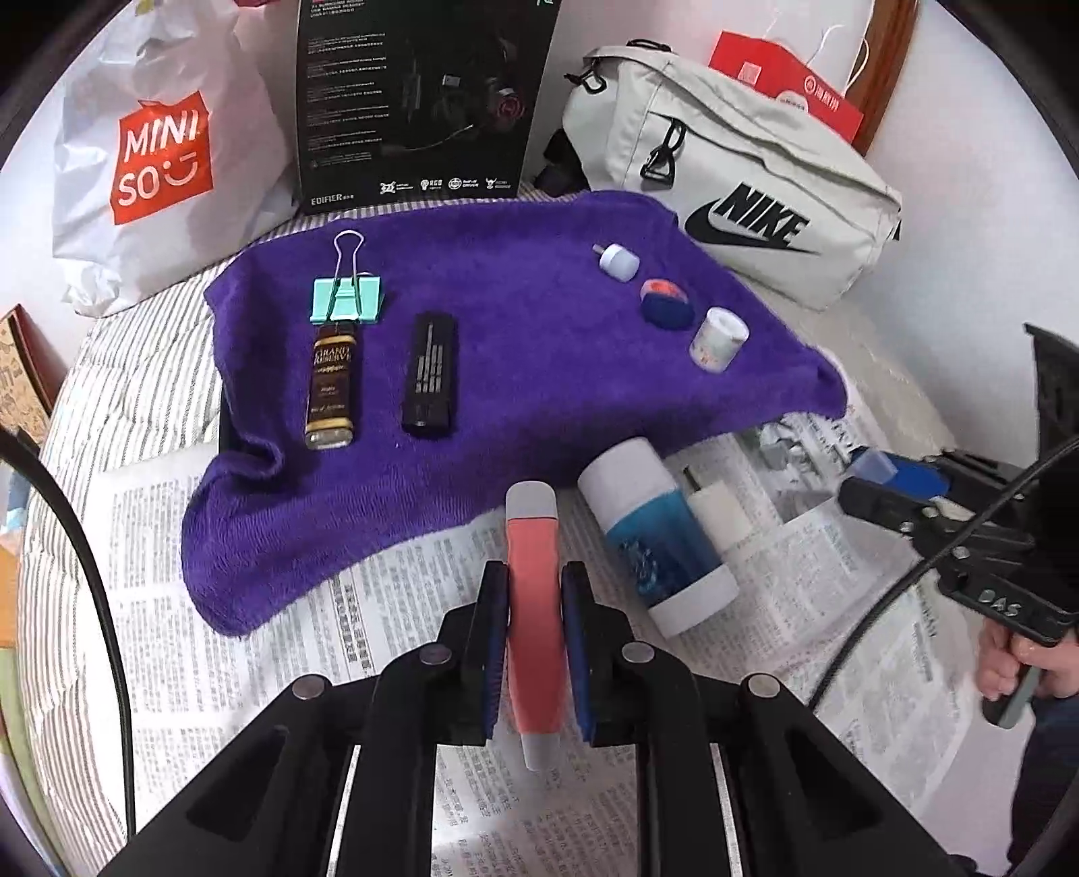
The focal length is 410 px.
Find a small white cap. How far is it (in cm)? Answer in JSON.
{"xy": [627, 476], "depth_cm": 15.4}
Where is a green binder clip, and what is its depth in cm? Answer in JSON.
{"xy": [354, 297], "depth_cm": 20.7}
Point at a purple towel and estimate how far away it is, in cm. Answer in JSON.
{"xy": [564, 370], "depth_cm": 21.9}
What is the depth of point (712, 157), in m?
0.261
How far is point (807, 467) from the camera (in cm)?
22.4
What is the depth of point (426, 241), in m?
0.249
